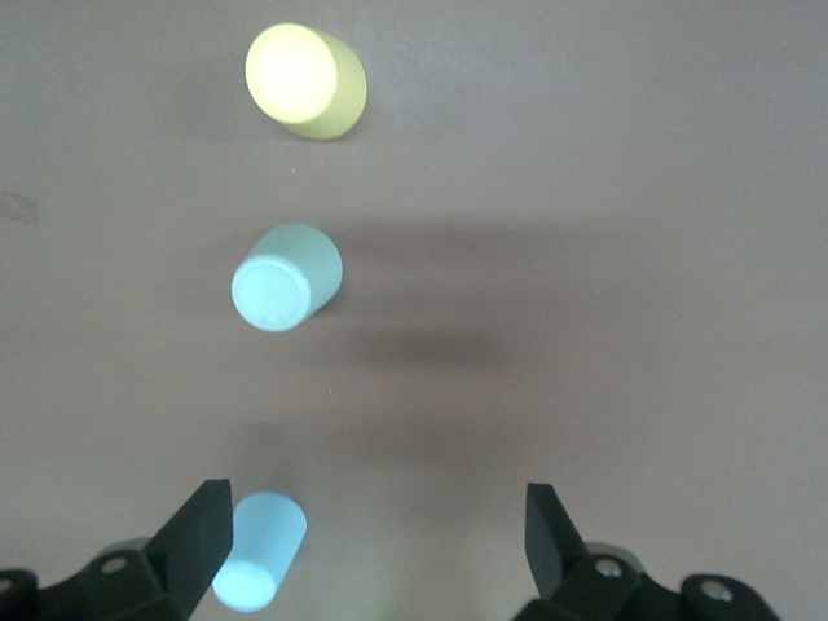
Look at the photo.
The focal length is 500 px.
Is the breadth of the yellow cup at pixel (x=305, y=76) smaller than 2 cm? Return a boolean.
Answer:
False
